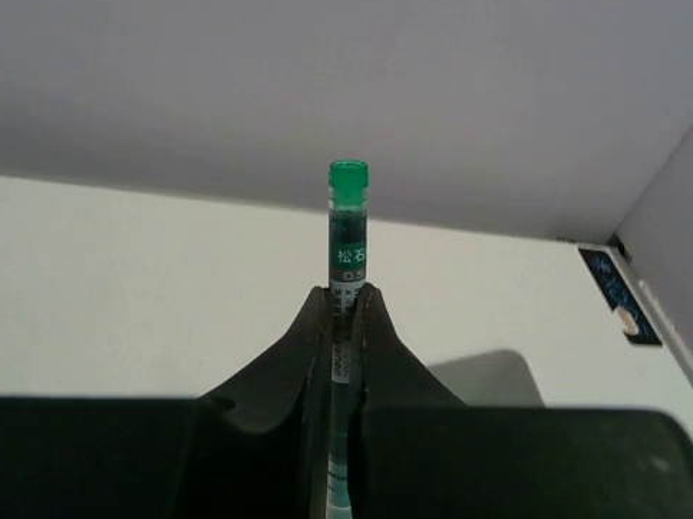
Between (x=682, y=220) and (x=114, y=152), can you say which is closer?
(x=114, y=152)

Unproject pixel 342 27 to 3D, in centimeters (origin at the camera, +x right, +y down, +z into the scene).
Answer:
(-0.3, -16.6, 39.6)

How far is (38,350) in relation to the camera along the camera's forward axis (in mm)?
314

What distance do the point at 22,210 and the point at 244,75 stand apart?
0.583 feet

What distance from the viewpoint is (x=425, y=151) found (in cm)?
47.9

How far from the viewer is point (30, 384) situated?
30.0cm

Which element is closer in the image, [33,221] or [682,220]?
[33,221]

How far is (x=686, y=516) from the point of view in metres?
0.029

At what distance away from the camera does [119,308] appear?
1.133 ft

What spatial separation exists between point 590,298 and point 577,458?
18.68 inches

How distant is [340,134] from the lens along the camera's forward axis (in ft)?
1.504

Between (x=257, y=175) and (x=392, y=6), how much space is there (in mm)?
177

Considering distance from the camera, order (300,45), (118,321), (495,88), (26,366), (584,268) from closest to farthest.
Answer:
(26,366) → (118,321) → (300,45) → (495,88) → (584,268)

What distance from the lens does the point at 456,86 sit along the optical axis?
438 millimetres

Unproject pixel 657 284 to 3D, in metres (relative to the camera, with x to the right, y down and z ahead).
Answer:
(0.293, 0.024, 0.514)

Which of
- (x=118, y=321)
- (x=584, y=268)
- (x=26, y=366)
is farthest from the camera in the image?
(x=584, y=268)

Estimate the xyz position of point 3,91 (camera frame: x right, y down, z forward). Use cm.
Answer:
(-24.5, -12.1, 40.5)

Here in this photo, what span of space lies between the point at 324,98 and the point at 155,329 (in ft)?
0.701

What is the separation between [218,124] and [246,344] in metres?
0.187

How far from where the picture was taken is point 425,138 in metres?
0.470

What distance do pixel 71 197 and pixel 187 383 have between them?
0.173m

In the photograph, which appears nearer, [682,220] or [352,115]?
[352,115]

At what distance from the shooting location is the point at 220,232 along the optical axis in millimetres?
412
